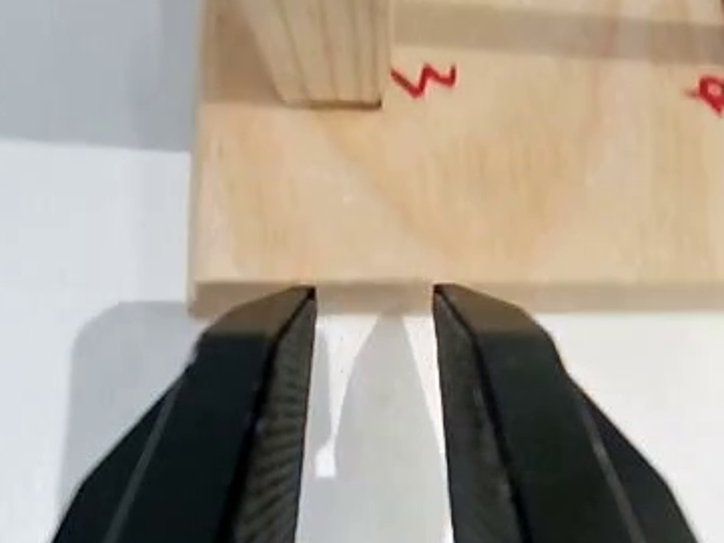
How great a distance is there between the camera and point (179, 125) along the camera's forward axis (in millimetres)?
135

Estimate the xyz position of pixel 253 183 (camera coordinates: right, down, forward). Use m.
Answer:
(-0.019, -0.016, 0.109)

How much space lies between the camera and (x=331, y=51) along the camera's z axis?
0.101m

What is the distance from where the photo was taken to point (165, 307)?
12.3 centimetres

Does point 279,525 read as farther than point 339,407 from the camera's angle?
No

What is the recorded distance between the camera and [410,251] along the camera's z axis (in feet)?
0.363

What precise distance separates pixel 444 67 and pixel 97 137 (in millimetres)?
75

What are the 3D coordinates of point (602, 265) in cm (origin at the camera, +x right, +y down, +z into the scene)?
(4.7, -0.1, 11.7)

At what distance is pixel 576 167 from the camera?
0.122 metres

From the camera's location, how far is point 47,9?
0.137 m

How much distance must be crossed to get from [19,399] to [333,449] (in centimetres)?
5.9

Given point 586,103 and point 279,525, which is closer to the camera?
point 279,525

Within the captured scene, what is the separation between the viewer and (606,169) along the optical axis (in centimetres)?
12.4

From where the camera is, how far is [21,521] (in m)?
0.108

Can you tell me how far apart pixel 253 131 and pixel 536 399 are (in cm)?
7.2

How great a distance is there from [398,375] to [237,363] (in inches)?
2.40

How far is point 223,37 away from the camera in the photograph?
11.7 cm

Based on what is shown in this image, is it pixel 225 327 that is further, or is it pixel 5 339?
pixel 5 339

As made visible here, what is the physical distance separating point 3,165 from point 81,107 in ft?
0.065

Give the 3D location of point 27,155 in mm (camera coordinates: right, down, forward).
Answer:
(-69, -24, 127)

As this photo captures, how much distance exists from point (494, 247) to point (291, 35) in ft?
0.171
